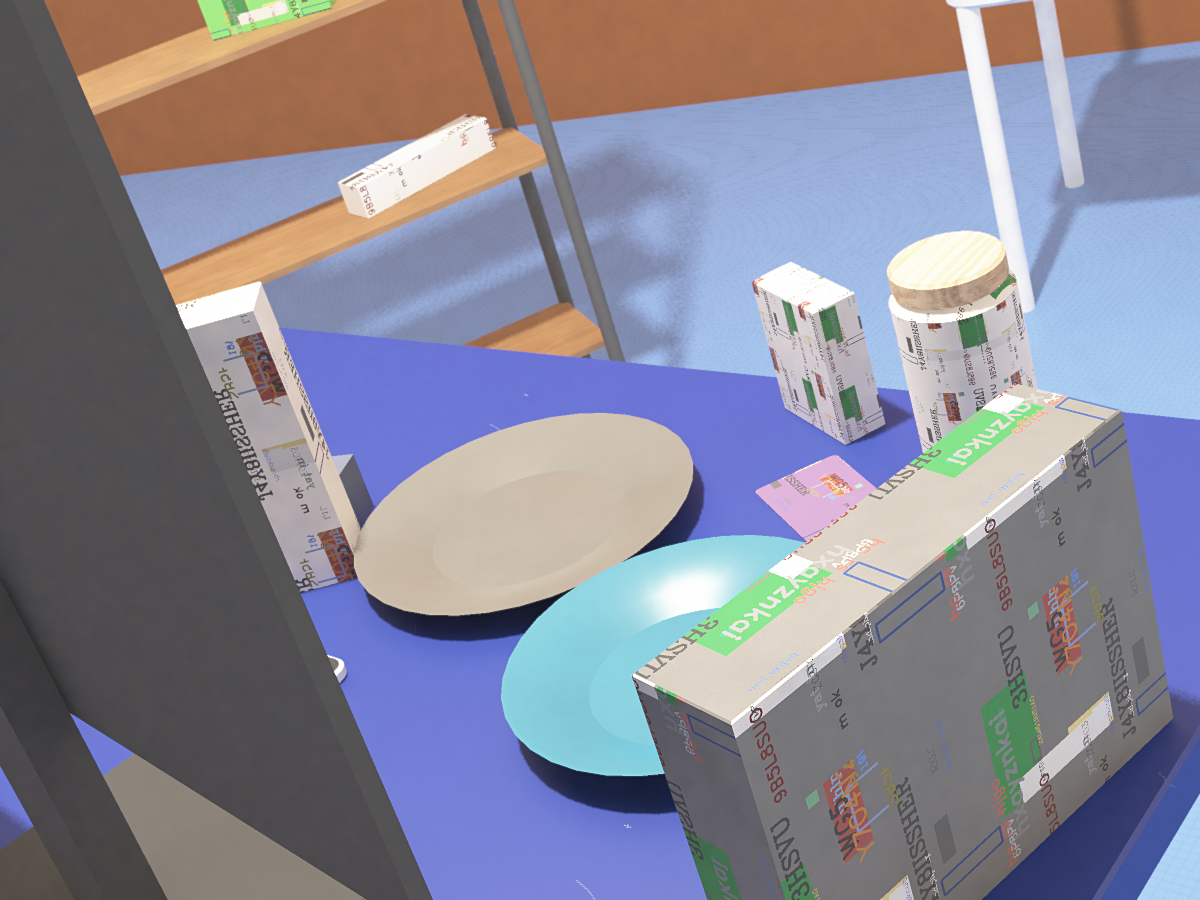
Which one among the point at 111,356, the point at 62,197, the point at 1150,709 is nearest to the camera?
the point at 62,197

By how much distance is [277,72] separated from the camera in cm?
393.0

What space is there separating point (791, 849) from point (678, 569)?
0.340m

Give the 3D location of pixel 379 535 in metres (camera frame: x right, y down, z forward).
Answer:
(-0.133, 0.052, 1.150)

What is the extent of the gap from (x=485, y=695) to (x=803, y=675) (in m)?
0.353

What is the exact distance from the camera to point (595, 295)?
2227 mm

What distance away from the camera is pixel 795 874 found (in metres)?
0.701

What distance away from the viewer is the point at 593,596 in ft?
3.352

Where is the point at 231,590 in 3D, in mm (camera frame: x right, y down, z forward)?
(-119, 45, 615)

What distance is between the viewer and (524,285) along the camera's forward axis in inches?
121.96

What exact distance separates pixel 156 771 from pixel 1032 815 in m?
0.470

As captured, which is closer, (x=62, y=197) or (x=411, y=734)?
(x=62, y=197)

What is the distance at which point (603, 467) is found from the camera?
1.163 m

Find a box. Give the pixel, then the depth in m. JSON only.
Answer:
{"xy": [923, 672], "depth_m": 0.722}

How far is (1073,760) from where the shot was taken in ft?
2.620

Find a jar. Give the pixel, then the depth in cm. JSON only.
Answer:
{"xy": [957, 328], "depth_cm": 96.5}

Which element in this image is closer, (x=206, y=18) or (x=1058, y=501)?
(x=1058, y=501)

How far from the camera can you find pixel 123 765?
1.022 meters

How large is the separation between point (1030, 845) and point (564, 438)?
0.482m
